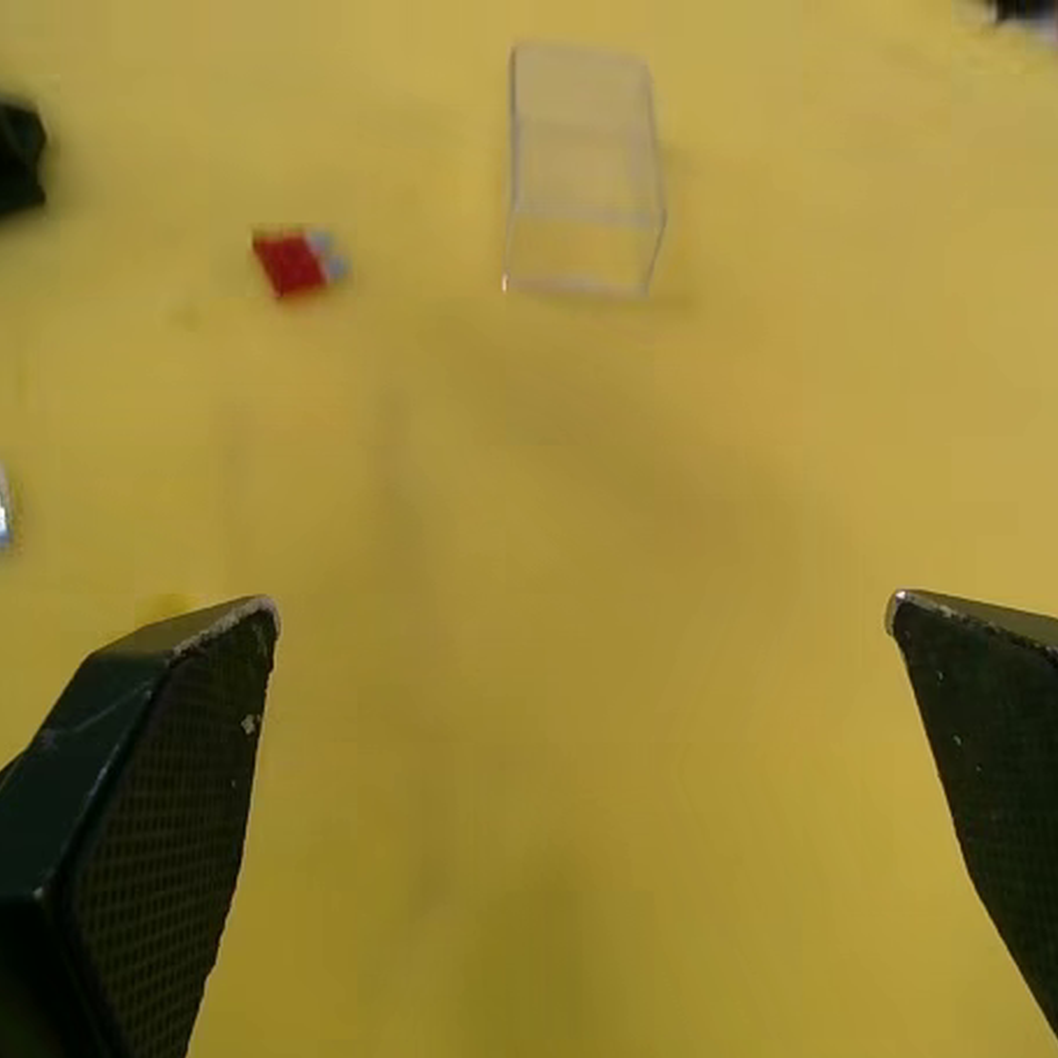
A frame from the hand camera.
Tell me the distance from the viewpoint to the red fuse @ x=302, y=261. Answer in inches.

~8.6 in

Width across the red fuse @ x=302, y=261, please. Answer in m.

~0.017 m

